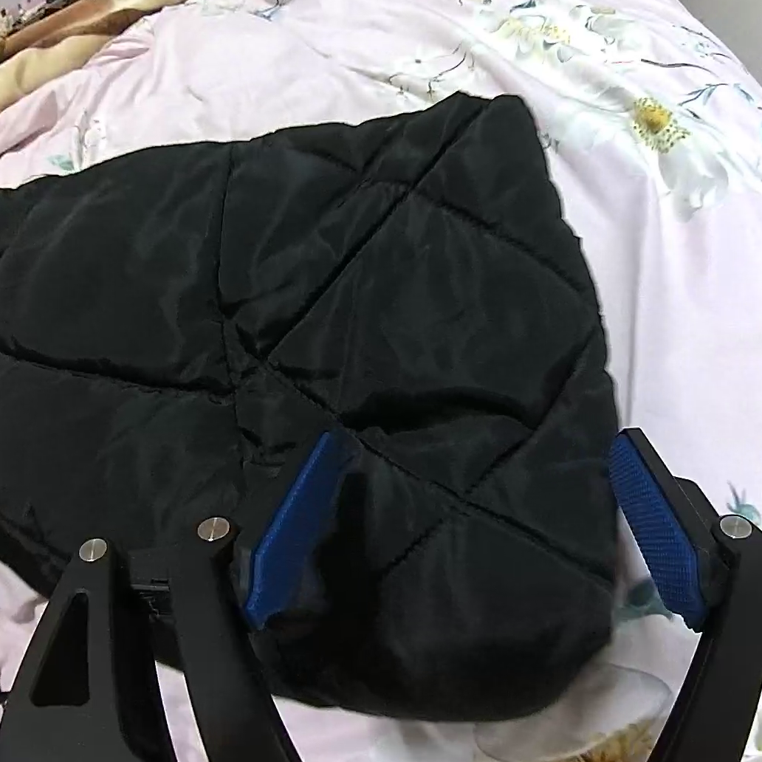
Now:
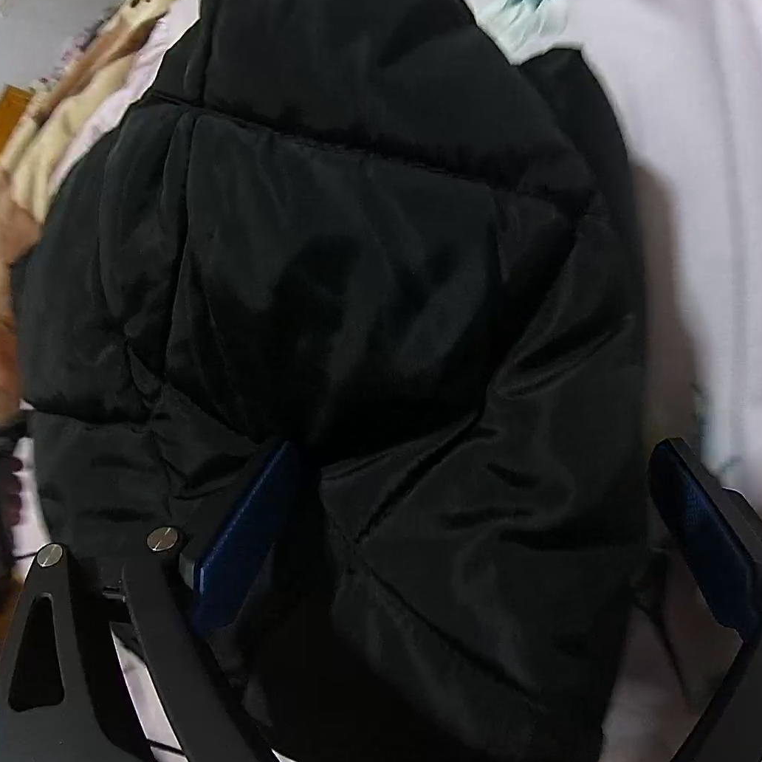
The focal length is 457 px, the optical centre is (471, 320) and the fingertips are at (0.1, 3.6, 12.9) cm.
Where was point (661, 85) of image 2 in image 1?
[594, 260]
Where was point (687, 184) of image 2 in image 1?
[603, 324]
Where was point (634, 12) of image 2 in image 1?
[586, 206]
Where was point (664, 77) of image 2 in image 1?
[597, 256]
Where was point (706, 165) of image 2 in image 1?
[616, 315]
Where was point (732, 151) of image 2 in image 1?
[635, 309]
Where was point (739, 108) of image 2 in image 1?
[641, 287]
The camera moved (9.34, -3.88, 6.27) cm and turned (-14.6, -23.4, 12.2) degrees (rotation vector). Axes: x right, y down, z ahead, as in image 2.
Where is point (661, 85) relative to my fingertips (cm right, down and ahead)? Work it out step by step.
Same point in image 1: (594, 260)
Lens distortion: too large to triangulate
Estimated depth ≈ 14.9 cm
Right of the camera ≈ 7.4 cm
Down from the camera ≈ -9.1 cm
From the fingertips = (right, down, depth) - fingertips = (7.4, -9.1, 14.9) - (0.1, 3.6, 12.9) = (7.3, -12.7, 2.0) cm
Between the fingers? no
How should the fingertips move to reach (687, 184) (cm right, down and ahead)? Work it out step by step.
Same point in image 1: (603, 324)
Lens distortion: too large to triangulate
Estimated depth ≈ 13.7 cm
Right of the camera ≈ 7.3 cm
Down from the camera ≈ -4.6 cm
From the fingertips = (right, down, depth) - fingertips = (7.3, -4.6, 13.7) - (0.1, 3.6, 12.9) = (7.2, -8.2, 0.8) cm
Between the fingers? no
